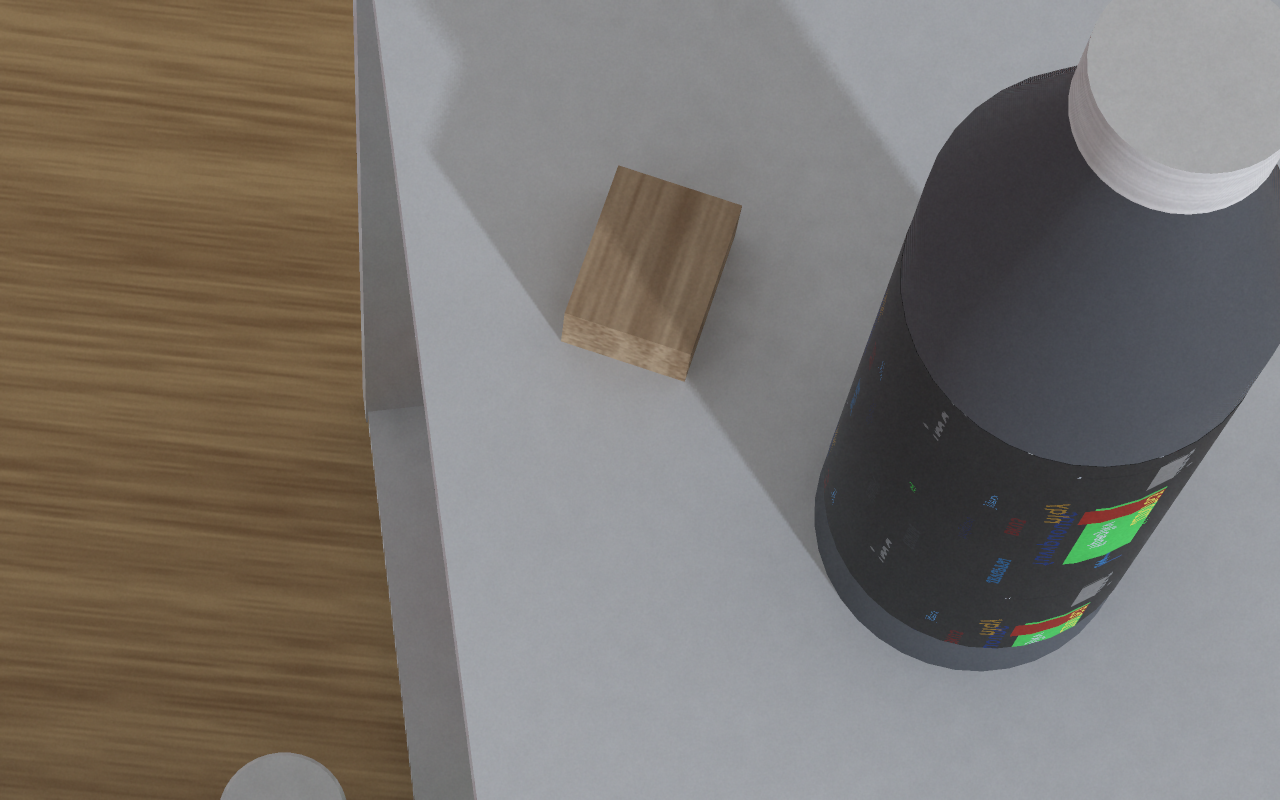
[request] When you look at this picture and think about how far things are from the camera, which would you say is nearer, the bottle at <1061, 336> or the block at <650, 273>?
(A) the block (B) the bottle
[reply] (B)
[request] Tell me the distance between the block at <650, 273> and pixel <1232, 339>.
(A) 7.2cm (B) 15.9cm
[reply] (B)
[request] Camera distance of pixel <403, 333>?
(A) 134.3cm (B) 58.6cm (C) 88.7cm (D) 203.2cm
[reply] (C)
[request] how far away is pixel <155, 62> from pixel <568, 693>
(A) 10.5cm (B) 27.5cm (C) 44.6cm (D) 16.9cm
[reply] (C)
